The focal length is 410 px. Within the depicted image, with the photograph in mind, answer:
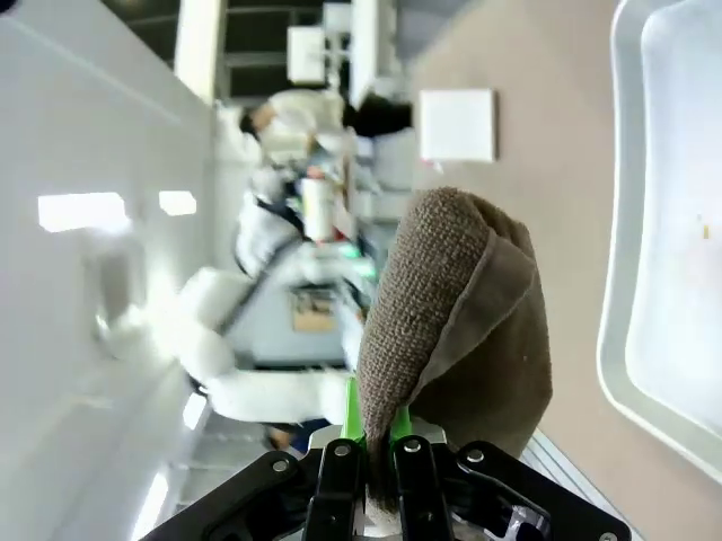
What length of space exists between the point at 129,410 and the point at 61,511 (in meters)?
1.152

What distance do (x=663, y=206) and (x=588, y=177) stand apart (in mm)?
111

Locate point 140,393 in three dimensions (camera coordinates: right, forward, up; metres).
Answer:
(-1.761, 2.891, -0.922)

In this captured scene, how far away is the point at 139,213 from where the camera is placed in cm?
313.1

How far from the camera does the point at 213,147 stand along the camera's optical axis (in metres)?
4.982

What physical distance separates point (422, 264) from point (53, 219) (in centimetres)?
253.5

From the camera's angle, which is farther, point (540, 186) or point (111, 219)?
point (111, 219)

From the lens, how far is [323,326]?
11.008ft

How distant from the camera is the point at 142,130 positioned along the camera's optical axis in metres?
3.104

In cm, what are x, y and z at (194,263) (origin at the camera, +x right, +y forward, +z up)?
(-193.1, 453.5, 17.8)

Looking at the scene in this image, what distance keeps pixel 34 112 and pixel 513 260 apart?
250.2 cm

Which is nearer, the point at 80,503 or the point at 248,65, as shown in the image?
the point at 80,503

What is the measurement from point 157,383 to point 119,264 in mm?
1151

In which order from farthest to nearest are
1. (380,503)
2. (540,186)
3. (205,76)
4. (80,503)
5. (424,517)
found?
(205,76), (80,503), (540,186), (380,503), (424,517)

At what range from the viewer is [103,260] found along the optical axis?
98.20 inches

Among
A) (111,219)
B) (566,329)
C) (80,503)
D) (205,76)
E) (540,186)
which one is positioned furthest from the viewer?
(205,76)

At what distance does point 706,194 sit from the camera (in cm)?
22.0

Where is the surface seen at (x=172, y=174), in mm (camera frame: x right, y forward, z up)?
(-1946, 3862, 1075)

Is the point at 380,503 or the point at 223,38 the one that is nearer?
the point at 380,503

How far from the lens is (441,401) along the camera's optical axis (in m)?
0.142

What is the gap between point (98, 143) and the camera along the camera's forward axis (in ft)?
7.795

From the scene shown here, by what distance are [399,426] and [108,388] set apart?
9.746ft

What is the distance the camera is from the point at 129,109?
2.801 meters
